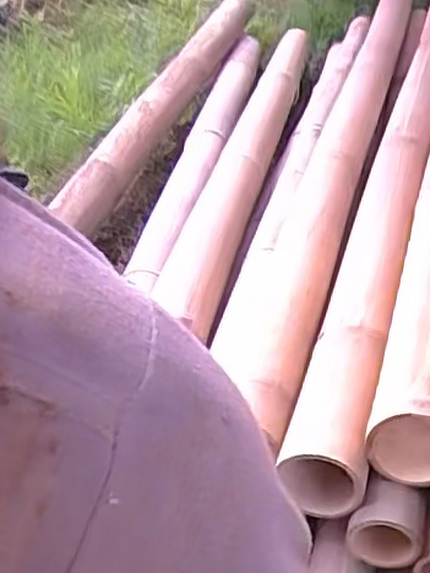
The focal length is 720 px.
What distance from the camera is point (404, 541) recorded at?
60.0cm

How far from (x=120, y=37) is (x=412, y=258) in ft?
5.683

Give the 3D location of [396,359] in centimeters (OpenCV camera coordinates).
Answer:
(17.0, 6.9, 66.6)

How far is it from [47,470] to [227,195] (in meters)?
1.143

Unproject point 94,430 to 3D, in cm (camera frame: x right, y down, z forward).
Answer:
(-2.6, 3.2, 15.8)

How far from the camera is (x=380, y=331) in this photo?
73.4 centimetres

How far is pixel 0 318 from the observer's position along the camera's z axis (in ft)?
0.517

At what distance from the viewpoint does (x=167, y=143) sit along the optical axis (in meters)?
1.750

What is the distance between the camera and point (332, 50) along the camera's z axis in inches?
87.05

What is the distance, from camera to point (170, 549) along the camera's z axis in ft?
0.553

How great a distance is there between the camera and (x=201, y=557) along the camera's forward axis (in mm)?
176

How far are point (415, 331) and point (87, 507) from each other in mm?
579

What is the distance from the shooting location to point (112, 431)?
160 mm

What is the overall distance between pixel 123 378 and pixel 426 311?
586mm

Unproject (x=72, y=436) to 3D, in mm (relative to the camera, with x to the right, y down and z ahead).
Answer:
(-30, 33, 155)

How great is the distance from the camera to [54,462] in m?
0.152
